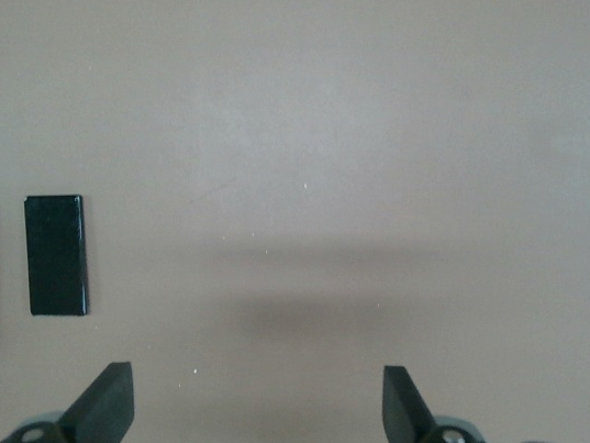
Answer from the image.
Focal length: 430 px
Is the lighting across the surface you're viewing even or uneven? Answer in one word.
Uneven
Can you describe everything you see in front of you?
I'm looking at a plain greyish-beige surface with a few tiny pale specks on it. A black, glossy rectangular object lies toward the left side, and the two dark fingers of my gripper reach in from the bottom edge.
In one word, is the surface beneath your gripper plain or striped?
Plain
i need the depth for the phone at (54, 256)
About 21.4 inches.
